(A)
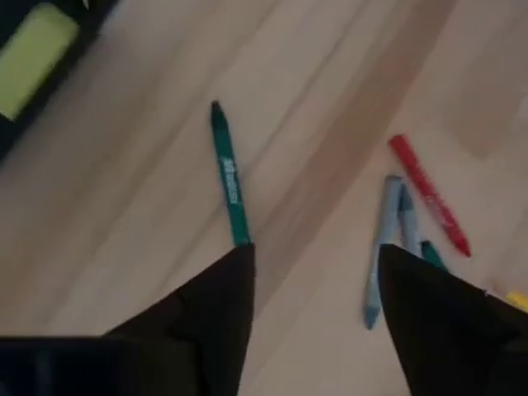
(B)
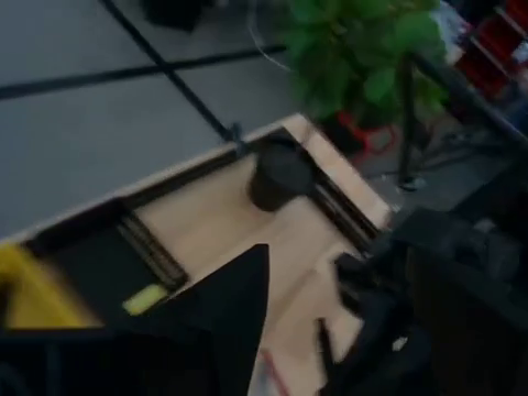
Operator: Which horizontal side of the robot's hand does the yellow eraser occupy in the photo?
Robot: Left.
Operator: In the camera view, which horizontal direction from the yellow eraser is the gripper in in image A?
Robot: Right.
